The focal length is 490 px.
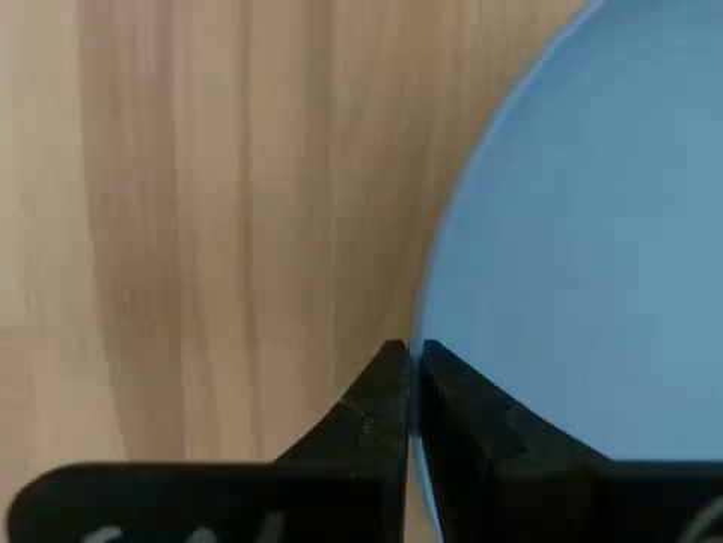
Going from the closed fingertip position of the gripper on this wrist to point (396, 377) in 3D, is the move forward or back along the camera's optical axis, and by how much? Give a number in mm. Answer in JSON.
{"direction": "back", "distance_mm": 25}

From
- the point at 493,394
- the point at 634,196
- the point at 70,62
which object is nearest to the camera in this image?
the point at 493,394

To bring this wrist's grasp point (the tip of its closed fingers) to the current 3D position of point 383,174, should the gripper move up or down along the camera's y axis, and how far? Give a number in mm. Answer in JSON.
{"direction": "up", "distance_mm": 49}

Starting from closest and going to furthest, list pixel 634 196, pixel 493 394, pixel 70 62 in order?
pixel 493 394 < pixel 634 196 < pixel 70 62

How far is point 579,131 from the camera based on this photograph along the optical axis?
0.121 metres

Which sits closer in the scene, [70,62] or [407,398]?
[407,398]

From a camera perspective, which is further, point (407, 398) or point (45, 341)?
point (45, 341)

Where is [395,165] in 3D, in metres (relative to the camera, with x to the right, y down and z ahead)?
(0.010, -0.032, 0.149)

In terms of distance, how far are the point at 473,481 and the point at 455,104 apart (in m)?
0.112

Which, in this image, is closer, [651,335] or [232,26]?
[651,335]

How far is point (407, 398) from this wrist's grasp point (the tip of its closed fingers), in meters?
0.030

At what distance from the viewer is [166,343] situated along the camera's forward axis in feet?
0.545

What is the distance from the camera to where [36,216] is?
15.3 centimetres

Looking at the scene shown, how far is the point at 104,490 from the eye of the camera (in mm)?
34

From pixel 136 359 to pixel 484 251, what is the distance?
120 mm

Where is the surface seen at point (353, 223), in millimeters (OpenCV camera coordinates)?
(-3, -15, 151)

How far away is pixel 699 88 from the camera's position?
12.5cm

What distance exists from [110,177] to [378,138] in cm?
8.7

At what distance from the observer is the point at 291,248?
0.567 feet

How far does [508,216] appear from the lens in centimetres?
12.1

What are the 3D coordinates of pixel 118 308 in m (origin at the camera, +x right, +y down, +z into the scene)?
(-0.080, 0.012, 0.161)

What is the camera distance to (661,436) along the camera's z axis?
145 mm

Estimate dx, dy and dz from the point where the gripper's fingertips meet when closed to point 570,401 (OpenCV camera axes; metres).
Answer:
(0.046, 0.017, 0.026)

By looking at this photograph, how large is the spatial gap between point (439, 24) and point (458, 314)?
8.5cm

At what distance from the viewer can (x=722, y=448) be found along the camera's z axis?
151 mm

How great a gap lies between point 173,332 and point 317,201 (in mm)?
67

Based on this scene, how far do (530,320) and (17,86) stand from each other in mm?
166
